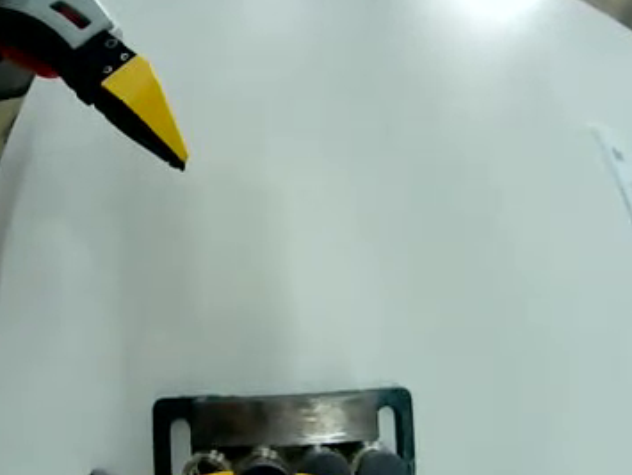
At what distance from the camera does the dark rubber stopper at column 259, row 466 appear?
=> 108mm
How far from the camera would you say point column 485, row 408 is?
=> 193mm
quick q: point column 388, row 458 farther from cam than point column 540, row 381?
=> no
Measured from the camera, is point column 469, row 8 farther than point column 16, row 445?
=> yes
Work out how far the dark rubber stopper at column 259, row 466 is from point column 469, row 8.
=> 522mm
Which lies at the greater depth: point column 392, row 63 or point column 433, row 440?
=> point column 392, row 63
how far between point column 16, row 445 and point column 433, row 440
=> 250mm
